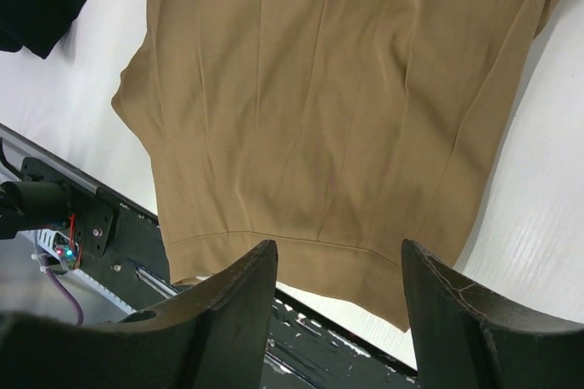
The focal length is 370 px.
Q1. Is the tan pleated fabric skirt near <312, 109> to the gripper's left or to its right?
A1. left

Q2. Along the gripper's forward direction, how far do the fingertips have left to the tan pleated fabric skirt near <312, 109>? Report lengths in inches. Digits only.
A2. 8

